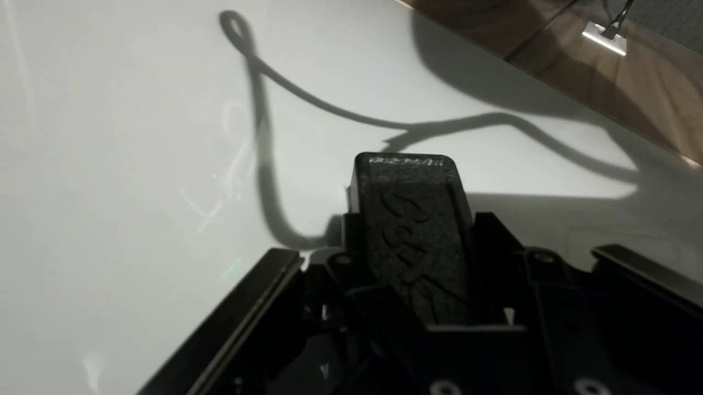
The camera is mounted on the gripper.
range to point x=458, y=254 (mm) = 155
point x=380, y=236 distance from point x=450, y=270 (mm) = 29
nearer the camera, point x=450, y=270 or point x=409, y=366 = point x=409, y=366
